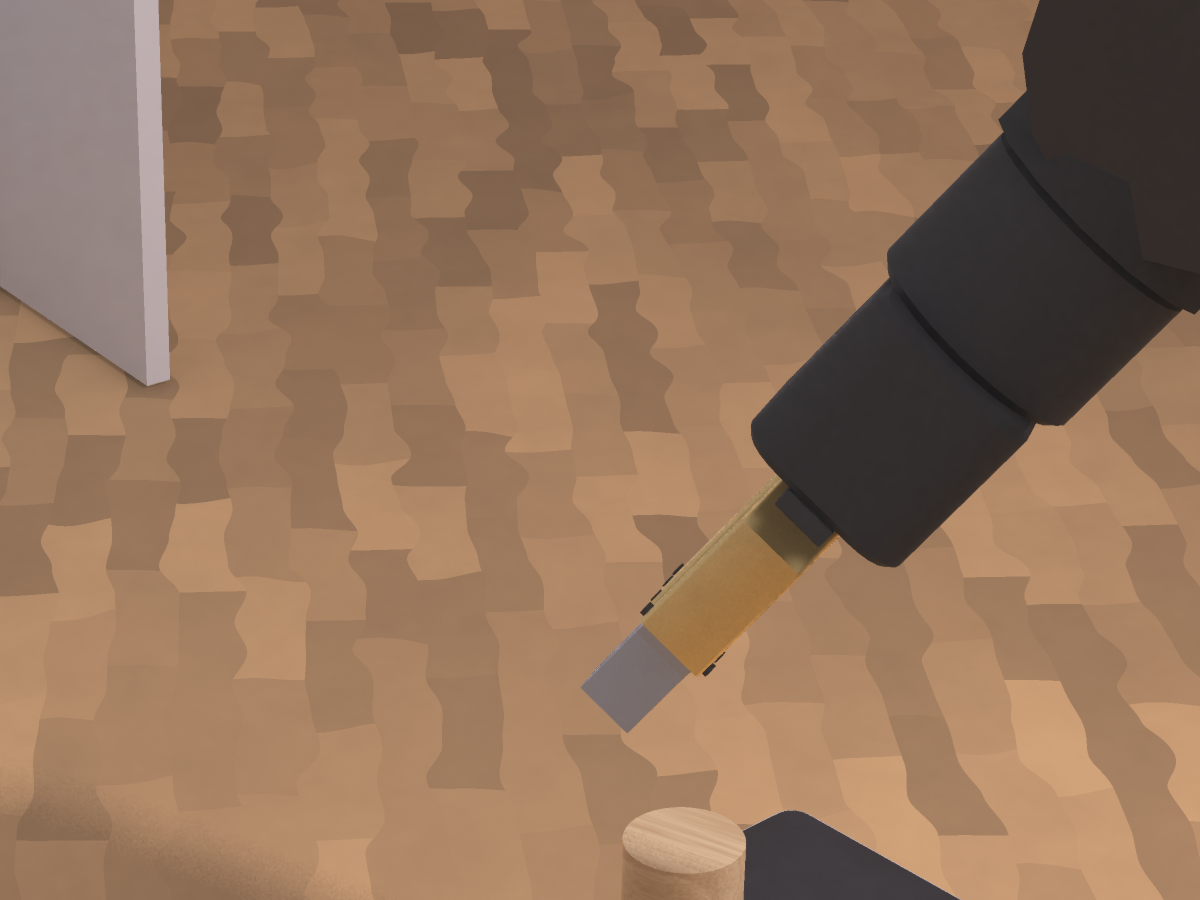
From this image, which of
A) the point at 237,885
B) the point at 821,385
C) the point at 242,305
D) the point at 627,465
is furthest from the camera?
the point at 242,305

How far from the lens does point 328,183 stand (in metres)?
2.14

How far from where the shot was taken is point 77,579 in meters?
1.69

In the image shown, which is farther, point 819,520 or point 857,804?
point 857,804

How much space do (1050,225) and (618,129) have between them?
1254mm

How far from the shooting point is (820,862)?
4.822ft

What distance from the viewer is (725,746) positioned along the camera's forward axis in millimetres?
1567

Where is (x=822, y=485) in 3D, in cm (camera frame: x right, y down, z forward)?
(6.2, 1.0, 100.9)

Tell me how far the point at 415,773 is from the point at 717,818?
21.2 centimetres

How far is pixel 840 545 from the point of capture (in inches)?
68.46

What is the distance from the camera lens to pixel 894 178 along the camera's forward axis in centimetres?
217.0

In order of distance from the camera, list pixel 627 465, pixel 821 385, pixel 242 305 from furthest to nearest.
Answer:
pixel 242 305, pixel 627 465, pixel 821 385

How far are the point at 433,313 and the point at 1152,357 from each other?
1.285 feet

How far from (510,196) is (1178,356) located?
1.379 ft

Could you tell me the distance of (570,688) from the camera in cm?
160.9

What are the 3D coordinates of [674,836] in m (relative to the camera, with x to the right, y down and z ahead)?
(0.028, 0.146, 1.356)

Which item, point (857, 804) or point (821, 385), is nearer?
point (821, 385)

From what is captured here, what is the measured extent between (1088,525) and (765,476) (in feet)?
0.54

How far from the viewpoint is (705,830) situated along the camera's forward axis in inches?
53.56

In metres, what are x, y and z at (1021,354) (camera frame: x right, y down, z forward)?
(0.117, -0.027, 1.000)

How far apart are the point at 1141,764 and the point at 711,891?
0.30m

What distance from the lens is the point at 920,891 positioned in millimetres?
1452

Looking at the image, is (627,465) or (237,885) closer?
(237,885)
